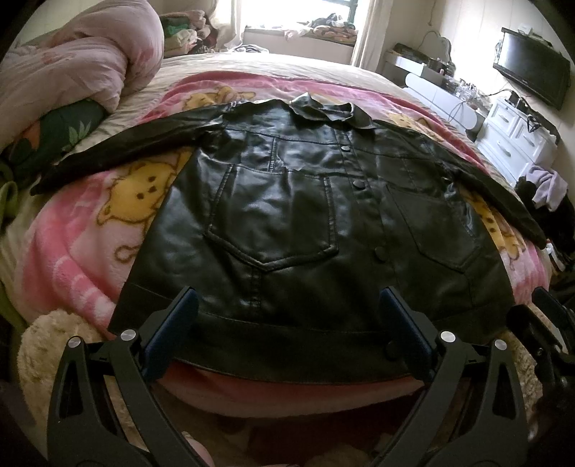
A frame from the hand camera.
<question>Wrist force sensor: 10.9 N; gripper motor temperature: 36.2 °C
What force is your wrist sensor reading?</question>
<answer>10.9 N</answer>
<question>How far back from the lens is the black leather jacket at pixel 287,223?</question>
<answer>22.5 centimeters</answer>
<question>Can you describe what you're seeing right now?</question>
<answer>A black leather-look jacket is spread out with its sleeves extended on a bed with a pink patterned blanket, in a bedroom with a window, white drawers and a wall-mounted screen, and black gripper fingers show at the bottom.</answer>
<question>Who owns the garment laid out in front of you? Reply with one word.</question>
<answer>Unknown</answer>
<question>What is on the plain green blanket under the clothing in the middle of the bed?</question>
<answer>The blanket under the clothing is pink with yellow cartoon-like figures, not plain green.</answer>
